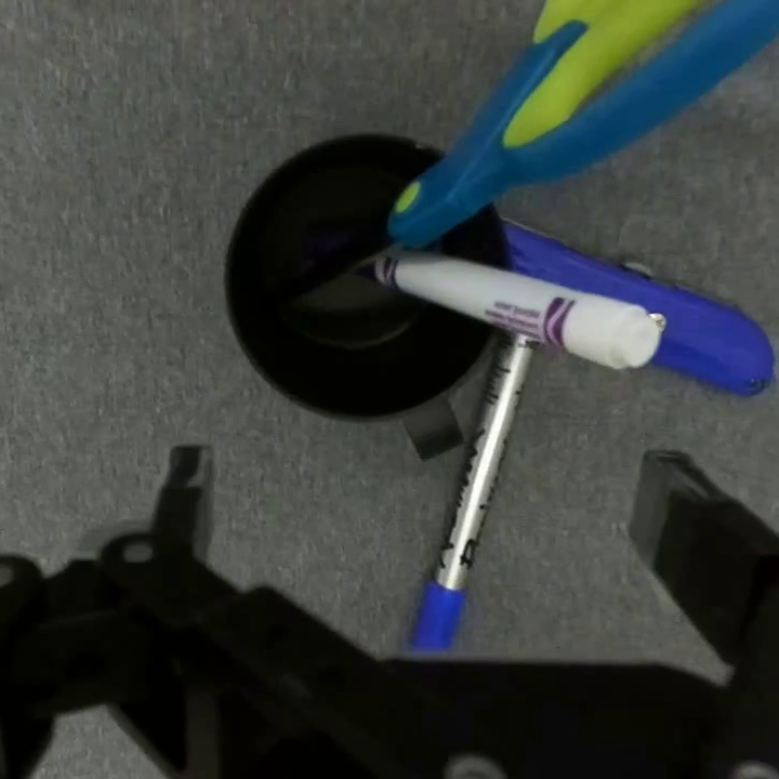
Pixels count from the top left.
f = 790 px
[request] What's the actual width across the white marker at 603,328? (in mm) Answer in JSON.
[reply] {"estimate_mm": 14}
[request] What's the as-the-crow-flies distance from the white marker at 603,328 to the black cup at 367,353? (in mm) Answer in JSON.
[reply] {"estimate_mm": 127}
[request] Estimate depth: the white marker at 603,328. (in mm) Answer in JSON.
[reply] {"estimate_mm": 181}
